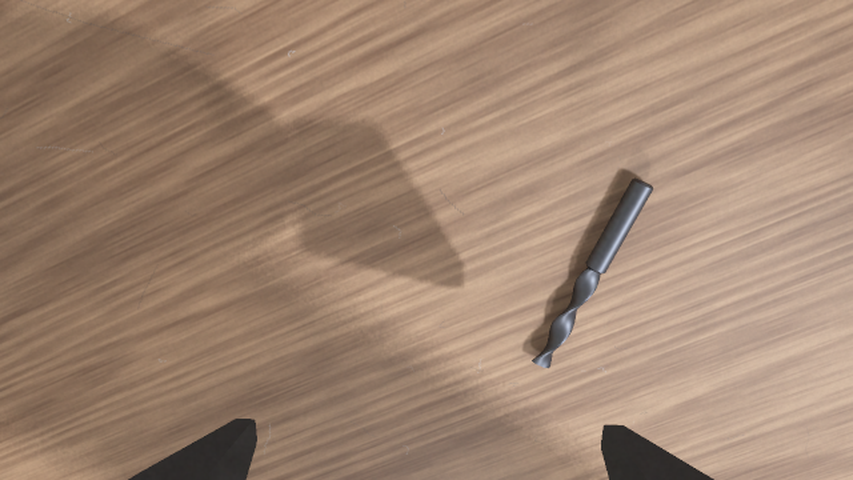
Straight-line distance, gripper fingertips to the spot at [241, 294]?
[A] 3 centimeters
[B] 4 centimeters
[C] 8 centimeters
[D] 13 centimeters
C

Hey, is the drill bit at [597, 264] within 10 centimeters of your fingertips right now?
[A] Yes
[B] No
A

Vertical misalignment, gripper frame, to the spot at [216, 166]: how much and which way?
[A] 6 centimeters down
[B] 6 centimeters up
B

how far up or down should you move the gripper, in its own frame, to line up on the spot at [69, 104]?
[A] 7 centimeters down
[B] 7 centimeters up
B

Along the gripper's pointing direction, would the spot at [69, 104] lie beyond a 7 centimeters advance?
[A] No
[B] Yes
A

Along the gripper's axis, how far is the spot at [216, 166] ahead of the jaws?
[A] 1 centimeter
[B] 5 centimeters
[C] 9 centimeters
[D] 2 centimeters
B

